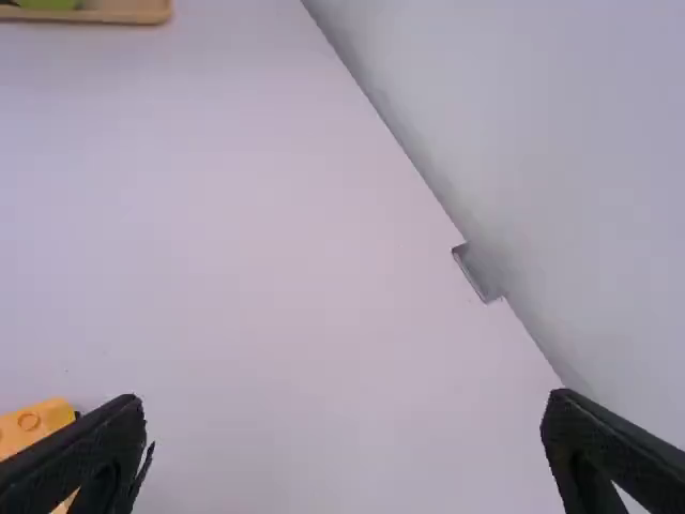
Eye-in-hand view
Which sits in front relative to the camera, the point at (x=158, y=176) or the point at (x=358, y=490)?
The point at (x=358, y=490).
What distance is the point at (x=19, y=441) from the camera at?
197 mm.
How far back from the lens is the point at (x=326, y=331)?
327 mm.
